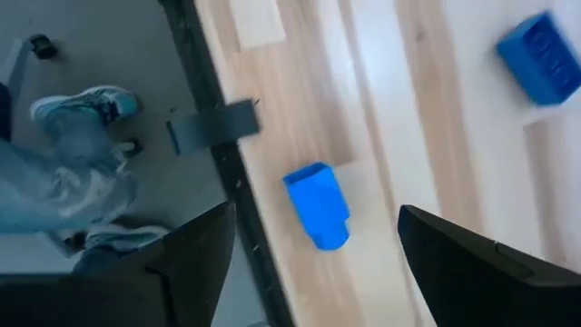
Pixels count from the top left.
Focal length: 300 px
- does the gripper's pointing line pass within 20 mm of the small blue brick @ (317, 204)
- nope
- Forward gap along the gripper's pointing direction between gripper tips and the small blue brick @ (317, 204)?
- 76 mm
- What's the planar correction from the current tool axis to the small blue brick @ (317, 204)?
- 7 mm to the right, then 37 mm down
